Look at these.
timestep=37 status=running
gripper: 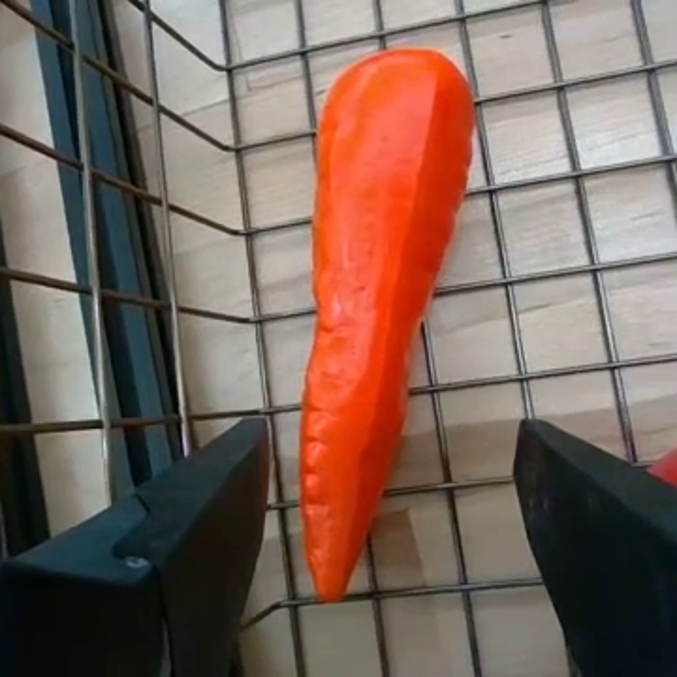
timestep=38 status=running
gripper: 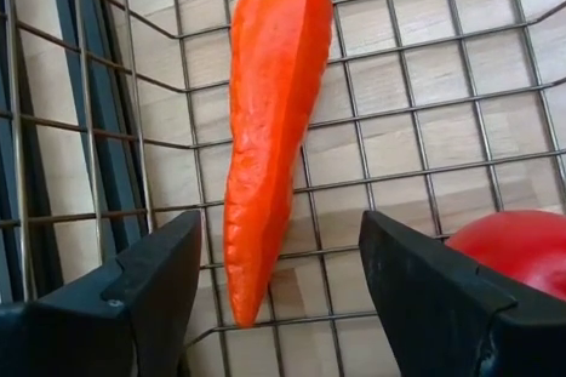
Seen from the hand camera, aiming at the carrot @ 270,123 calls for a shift up.
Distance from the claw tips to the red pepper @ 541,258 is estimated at 2.6 inches.
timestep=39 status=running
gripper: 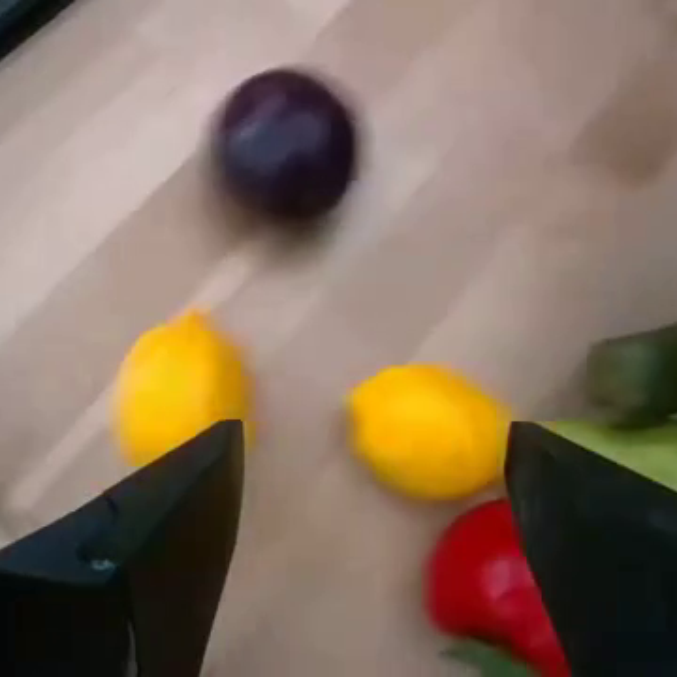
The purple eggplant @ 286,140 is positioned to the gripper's left.
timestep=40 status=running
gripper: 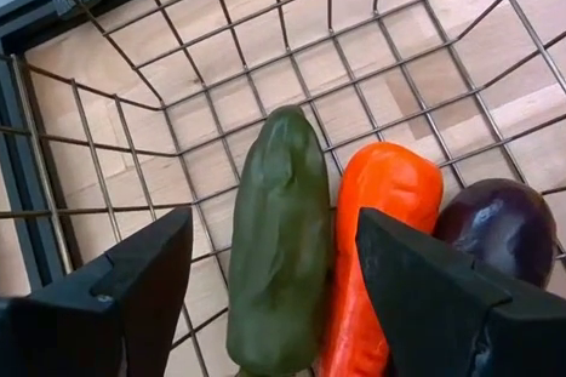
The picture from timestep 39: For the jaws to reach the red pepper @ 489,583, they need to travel 1.9 inches right, 3.6 inches down and 2.8 inches forward.
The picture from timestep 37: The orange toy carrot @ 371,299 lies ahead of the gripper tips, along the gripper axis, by 1.5 inches.
